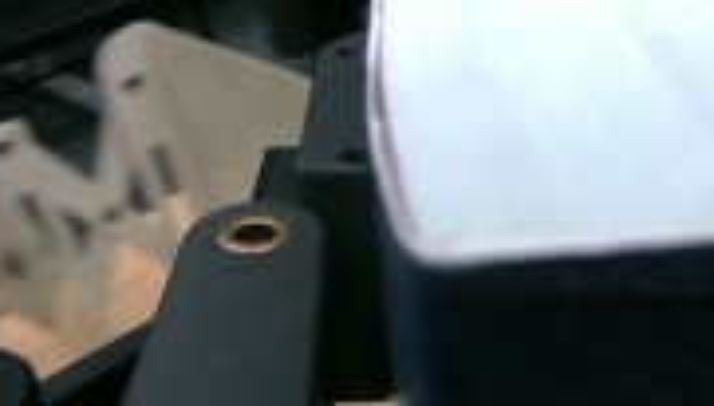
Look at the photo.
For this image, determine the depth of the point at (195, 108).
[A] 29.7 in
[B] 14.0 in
[B]
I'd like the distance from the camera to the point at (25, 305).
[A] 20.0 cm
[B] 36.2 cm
[B]
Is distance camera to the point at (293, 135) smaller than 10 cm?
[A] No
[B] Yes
[A]
